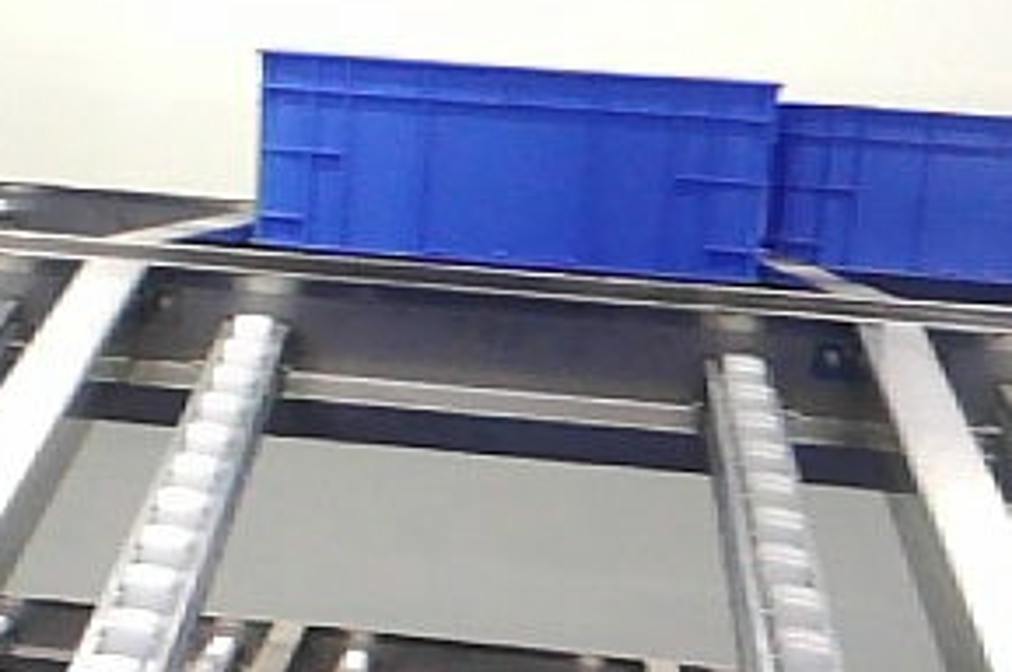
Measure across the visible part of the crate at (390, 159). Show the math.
Actual span ~ 41.8 cm
Edge pixels: (265, 151), (768, 183)
Span in the image = sqrt((768 - 265)**2 + (183 - 151)**2) = 504 px
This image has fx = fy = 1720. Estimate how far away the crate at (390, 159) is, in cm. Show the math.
Distance = focal length * actual span / span in the image = 1720 * 41.8 / 504 = 142.7 cm
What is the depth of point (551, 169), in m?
1.439
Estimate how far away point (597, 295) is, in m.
1.079
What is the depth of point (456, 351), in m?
1.097
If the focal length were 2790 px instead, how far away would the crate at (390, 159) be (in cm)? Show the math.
Distance = focal length * actual span / span in the image = 2790 * 41.8 / 504 = 231.4 cm
